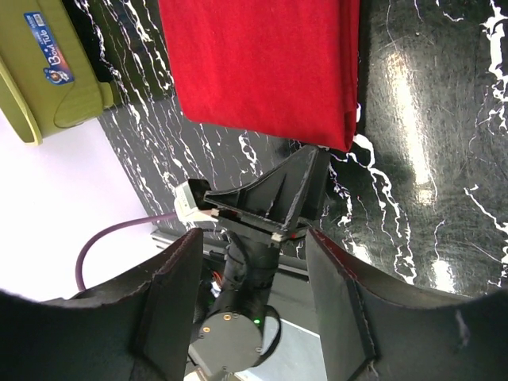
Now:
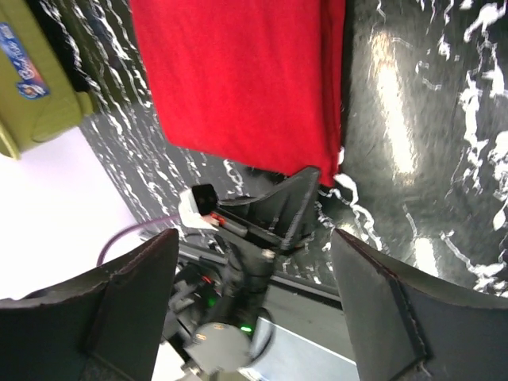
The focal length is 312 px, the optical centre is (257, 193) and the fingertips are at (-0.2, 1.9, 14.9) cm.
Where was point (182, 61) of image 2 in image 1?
[202, 25]
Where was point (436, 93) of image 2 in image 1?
[457, 25]
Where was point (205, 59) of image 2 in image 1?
[225, 19]
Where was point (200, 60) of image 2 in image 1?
[220, 22]
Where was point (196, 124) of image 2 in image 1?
[213, 91]
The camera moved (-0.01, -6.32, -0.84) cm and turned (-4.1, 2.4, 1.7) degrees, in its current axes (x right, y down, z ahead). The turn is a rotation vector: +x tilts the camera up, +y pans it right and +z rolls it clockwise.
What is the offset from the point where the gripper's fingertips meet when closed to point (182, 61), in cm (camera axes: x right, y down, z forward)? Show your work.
Match in image 1: (202, 25)
Lens distortion: small
With the camera's turn undone = (202, 25) rotated by (4.1, -2.4, -1.7) degrees = (180, -5)
Parallax in y = -5 - 61 = -66 px
Pixels from centre = -5 - 193 = -198 px
Depth = (focal length · move down - pixels from centre · move ahead) / parallax = (312 · (-6.32) - (-198) · (-0.84)) / (-66) = (-1971.84 - 166.32) / (-66) = -2138.16 / (-66) = 32.4 cm
Right of the camera ≈ -7.8 cm
Down from the camera ≈ -13.9 cm
From the fingertips = (right, down, depth) - fingertips = (-7.8, -13.9, 32.4) - (-0.2, 1.9, 14.9) = (-7.6, -15.8, 17.5) cm
Is that point where the fingertips would close? no
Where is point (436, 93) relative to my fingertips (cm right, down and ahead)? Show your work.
Match in image 1: (457, 25)
Lens distortion: small
With the camera's turn undone = (457, 25) rotated by (4.1, -2.4, -1.7) degrees = (442, -6)
Parallax in y = -6 - 93 = -99 px
Pixels from centre = -6 - 193 = -199 px
Depth = (focal length · move down - pixels from centre · move ahead) / parallax = (312 · (-6.32) - (-199) · (-0.84)) / (-99) = (-1971.84 - 167.16) / (-99) = -2139 / (-99) = 21.6 cm
Right of the camera ≈ 12.6 cm
Down from the camera ≈ -7.1 cm
From the fingertips = (right, down, depth) - fingertips = (12.6, -7.1, 21.6) - (-0.2, 1.9, 14.9) = (12.8, -9.0, 6.7) cm
Is that point where the fingertips would close? no
